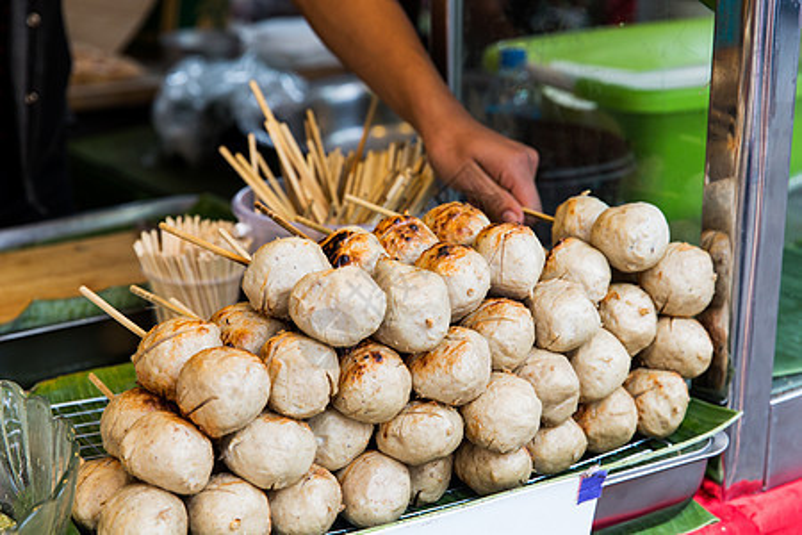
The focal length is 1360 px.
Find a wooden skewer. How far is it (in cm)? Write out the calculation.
Pixel: (204, 245)
Edge pixels: (159, 223), (250, 263)
Span in the image = √((250 − 159)² + (263 − 223)²) = 99 px
Real span ≈ 6.0 cm
Depth = focal length × real span ÷ span in the image = 1360 × 6.0 ÷ 99 = 82.4 cm
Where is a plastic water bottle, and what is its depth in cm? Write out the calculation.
Pixel: (512, 93)
Edge pixels: (510, 134), (515, 47)
Span in the image = √((515 − 510)² + (134 − 47)²) = 87 px
Real span ≈ 7.8 cm
Depth = focal length × real span ÷ span in the image = 1360 × 7.8 ÷ 87 = 121.9 cm
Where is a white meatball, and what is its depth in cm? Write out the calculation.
Pixel: (337, 305)
Edge pixels: (289, 304), (385, 307)
Span in the image = √((385 − 289)² + (307 − 304)²) = 96 px
Real span ≈ 5.3 cm
Depth = focal length × real span ÷ span in the image = 1360 × 5.3 ÷ 96 = 75.1 cm
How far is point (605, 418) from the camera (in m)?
0.837
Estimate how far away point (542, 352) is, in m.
0.826
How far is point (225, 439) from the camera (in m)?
0.756
